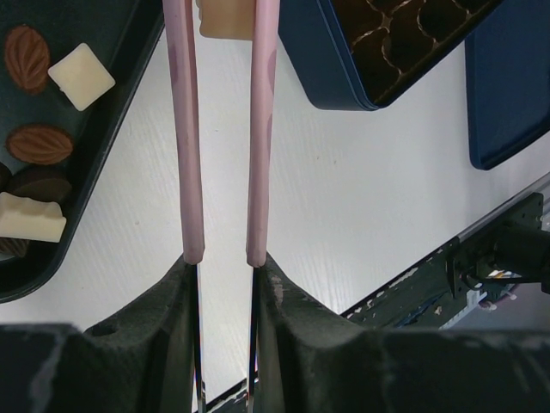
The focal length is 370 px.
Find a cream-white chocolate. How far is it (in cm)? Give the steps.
Location: (23, 218)
Edge pixels: (24, 238), (28, 198)
Span in pixels = √((28 - 24)² + (238 - 198)²) = 40 px
Physical span ≈ 2.2 cm
Depth = focal length × physical span / span in pixels = 370 × 2.2 / 40 = 20.4 cm
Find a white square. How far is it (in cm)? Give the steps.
Location: (79, 75)
Edge pixels: (63, 91), (100, 61)
Span in pixels = √((100 - 63)² + (91 - 61)²) = 48 px
Physical span ≈ 2.7 cm
Depth = focal length × physical span / span in pixels = 370 × 2.7 / 48 = 20.8 cm
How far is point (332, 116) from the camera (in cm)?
32.0
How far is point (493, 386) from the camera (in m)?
0.030
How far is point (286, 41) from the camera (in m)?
0.273
